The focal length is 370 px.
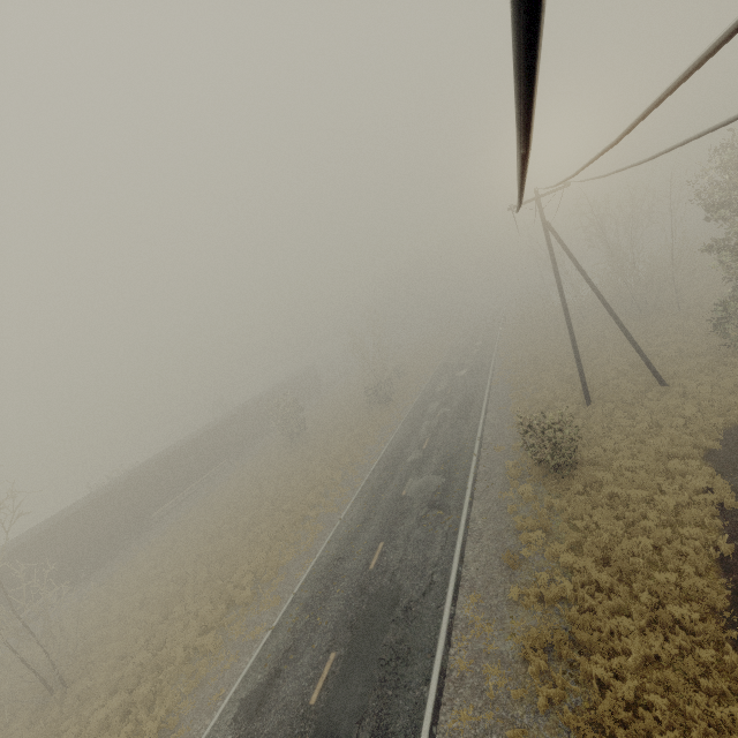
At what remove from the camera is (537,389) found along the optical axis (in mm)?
26859

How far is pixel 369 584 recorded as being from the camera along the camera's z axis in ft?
47.7

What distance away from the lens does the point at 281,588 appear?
1703 cm

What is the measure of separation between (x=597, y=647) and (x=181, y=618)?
58.1 feet

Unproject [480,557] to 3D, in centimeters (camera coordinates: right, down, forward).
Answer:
(418, 709, 1388)

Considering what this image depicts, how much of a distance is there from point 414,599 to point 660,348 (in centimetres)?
2217

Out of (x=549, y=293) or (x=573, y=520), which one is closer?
(x=573, y=520)

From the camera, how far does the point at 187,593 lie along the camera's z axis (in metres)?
19.4

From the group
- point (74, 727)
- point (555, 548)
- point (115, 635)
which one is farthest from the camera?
point (115, 635)

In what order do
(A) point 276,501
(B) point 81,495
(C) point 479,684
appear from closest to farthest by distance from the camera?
(C) point 479,684
(A) point 276,501
(B) point 81,495

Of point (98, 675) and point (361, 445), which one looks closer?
point (98, 675)

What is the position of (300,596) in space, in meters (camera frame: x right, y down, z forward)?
(-2.91, 9.67, 15.66)

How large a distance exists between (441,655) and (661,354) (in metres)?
23.1

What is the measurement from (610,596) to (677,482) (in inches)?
216

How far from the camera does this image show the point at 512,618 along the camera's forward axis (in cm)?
1107

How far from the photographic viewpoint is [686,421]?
1659cm

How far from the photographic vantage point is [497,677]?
9.73 m

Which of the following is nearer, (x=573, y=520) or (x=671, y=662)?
(x=671, y=662)

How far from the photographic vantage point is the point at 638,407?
61.8 feet

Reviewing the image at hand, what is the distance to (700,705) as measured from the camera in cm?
779

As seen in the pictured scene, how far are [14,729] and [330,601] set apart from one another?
577 inches
